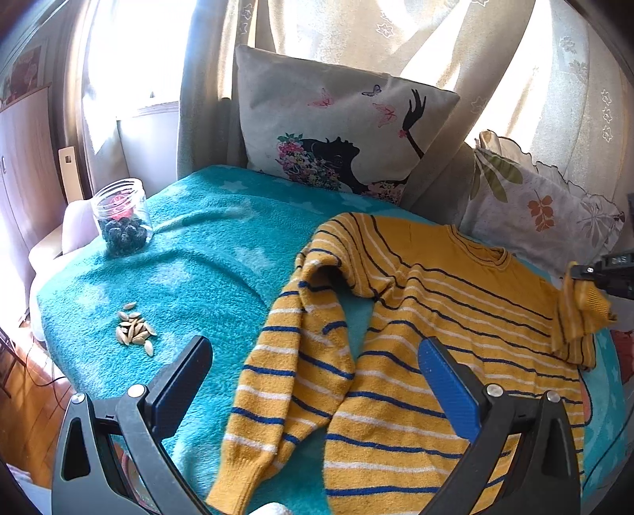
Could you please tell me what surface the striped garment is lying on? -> It is lying on a soft teal blanket with a pattern of lighter stars.
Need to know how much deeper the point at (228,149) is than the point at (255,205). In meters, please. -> 0.159
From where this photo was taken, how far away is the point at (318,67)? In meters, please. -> 0.284
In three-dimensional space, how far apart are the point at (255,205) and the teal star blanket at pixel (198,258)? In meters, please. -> 0.136
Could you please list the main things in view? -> Sweater, blanket, two pillows, glass jar, small pile of pods or nuts, curtains, gripper parts.
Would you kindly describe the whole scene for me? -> A mustard sweater with navy and white stripes is spread over a plush teal cover, with dark gripper jaws in the foreground. Two decorated pillows rest at the back by pale curtains, and a glass jar and a small pile of beige, pod-like pieces are on the left. Bright light comes in through the window behind.
